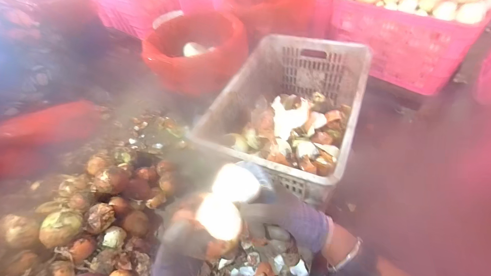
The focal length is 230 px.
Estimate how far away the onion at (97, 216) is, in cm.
71.3
